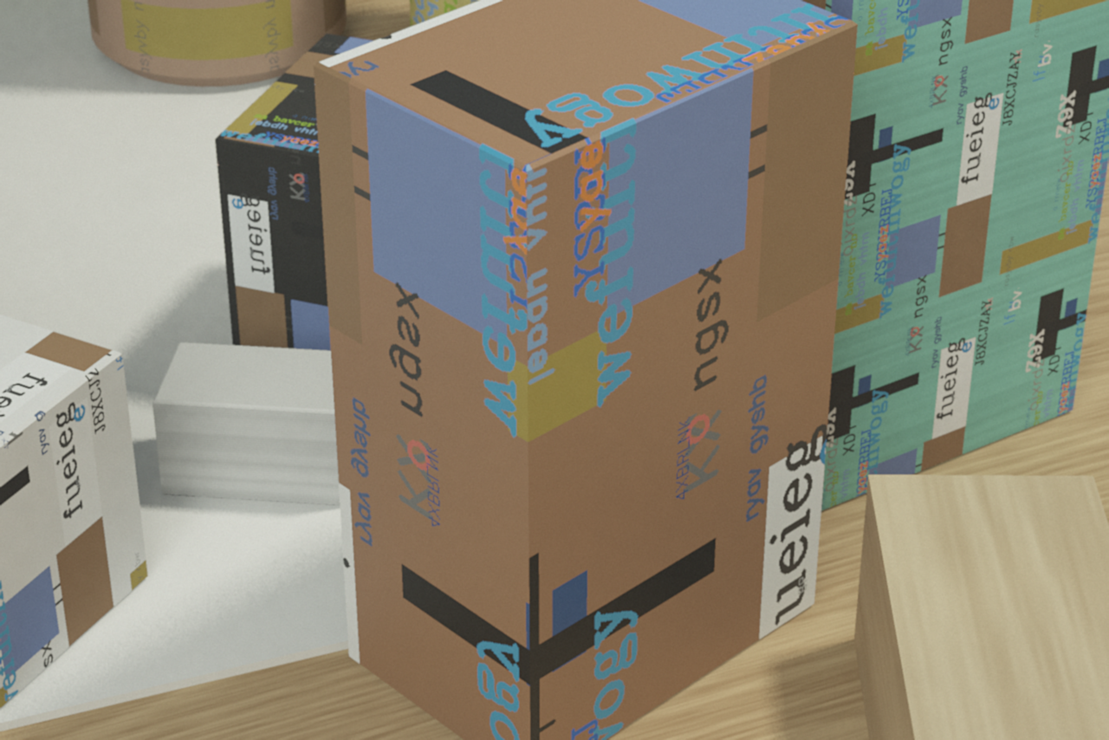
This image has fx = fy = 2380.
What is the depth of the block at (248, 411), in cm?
60.7
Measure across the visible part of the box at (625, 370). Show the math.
Real size ≈ 11.1 cm
Opposite edges: (332, 370), (831, 370)
Size in the image = 831 − 332 = 499 px
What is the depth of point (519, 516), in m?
0.473
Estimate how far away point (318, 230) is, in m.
0.609
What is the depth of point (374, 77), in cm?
46.0
